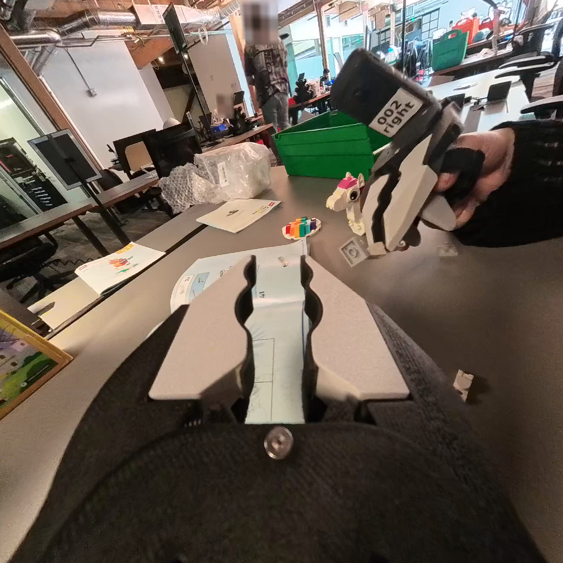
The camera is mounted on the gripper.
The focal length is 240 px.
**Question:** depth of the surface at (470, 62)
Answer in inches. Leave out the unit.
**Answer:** 102.0

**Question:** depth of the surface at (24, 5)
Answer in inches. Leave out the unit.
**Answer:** 114.8

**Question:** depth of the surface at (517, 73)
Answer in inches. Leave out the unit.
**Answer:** 57.3

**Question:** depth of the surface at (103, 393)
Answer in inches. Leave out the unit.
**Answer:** 2.5

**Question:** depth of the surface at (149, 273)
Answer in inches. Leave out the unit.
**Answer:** 16.0

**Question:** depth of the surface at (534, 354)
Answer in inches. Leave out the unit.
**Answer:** 6.2

